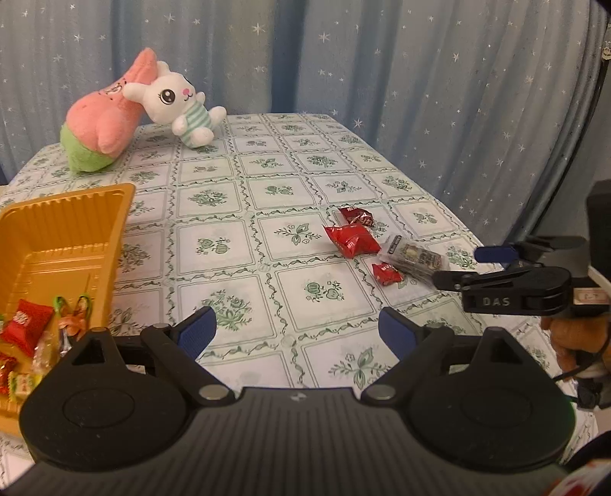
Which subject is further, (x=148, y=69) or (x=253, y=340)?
(x=148, y=69)

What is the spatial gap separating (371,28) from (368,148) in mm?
400

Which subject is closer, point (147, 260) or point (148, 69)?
point (147, 260)

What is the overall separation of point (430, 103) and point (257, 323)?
801 mm

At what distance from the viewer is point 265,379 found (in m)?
0.206

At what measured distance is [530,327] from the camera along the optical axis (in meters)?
0.253

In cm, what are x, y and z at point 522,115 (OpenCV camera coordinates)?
(84.0, -46.9, 73.5)

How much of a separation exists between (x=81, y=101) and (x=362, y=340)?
1.808ft

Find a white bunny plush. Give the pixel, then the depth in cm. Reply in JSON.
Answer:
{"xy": [176, 102], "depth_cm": 40.9}

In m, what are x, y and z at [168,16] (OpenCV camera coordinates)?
(-0.332, -0.578, 0.504)

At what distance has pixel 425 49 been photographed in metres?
0.610

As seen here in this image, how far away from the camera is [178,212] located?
0.338 m

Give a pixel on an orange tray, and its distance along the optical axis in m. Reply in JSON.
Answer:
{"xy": [57, 244], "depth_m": 0.261}

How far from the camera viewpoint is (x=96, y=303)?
164 millimetres

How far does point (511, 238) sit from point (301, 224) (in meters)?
1.147

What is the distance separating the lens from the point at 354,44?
605 mm

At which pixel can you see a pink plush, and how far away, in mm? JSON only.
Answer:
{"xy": [101, 122], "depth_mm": 335}

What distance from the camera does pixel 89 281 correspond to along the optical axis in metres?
0.244

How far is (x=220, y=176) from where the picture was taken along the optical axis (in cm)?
40.8

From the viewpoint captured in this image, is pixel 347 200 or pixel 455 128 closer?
pixel 347 200
